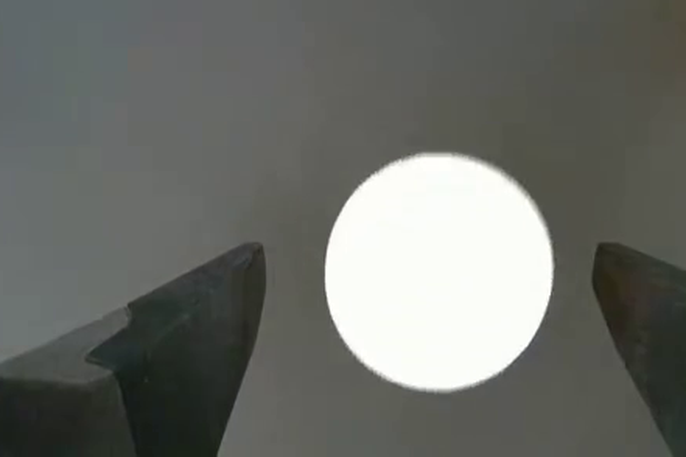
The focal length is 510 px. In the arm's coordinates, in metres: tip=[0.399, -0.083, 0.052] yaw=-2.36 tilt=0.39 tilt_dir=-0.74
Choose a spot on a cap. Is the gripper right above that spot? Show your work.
Cap: at (441, 271)
Spot straight below the gripper: (427, 270)
Offset right in the picture: about 0.002 m
Offset up in the picture: about 0.001 m
Picture right, in the arm's axes = (cos(yaw), sin(yaw)) = (cos(-2.36), sin(-2.36)) = (-0.710, -0.704)
Picture up, in the arm's axes = (-sin(yaw), cos(yaw)) = (0.704, -0.710)
Move = offset right * picture right + offset up * picture up = 0.002 * (-0.710, -0.704) + 0.001 * (0.704, -0.710) = (-0.001, -0.002) m
Goal = tip + move = (0.399, -0.083) + (-0.001, -0.002) = (0.398, -0.085) m
Length of the move = sqrt((-0.001)^2 + (-0.002)^2) = 0.002 m
Lined up (within 0.02 m)? 0.002 < 0.02, so yes
